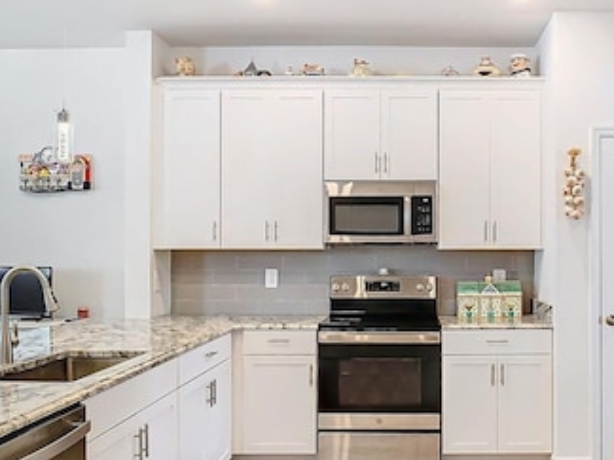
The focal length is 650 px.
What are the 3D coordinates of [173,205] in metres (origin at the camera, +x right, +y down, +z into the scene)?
(-0.84, -0.15, 4.43)

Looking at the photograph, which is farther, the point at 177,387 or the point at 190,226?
the point at 190,226

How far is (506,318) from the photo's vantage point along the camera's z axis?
12.9 ft

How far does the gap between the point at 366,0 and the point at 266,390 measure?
7.76 ft

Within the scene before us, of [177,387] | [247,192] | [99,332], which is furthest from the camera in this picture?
[247,192]

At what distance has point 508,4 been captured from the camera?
363 cm

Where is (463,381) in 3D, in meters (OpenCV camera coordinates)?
(0.95, 0.92, 3.80)

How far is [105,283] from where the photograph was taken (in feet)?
15.9

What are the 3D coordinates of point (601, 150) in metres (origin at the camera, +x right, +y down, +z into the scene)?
(1.75, -0.48, 3.67)

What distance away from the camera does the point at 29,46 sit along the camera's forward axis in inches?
194

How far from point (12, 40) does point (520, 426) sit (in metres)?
4.19

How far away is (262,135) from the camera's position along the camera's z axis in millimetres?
4346

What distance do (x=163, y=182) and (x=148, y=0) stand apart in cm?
112

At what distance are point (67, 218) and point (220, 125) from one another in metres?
1.35

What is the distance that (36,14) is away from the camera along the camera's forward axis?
14.0 ft

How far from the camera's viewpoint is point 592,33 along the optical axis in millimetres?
3703

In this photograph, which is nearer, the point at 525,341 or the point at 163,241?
the point at 525,341

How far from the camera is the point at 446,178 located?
411 centimetres

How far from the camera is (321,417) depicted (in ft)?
12.9

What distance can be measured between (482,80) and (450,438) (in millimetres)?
2249

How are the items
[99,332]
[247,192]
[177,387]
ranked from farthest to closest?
[247,192]
[99,332]
[177,387]

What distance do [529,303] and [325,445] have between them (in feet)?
5.51

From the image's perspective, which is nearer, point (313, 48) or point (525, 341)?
point (525, 341)
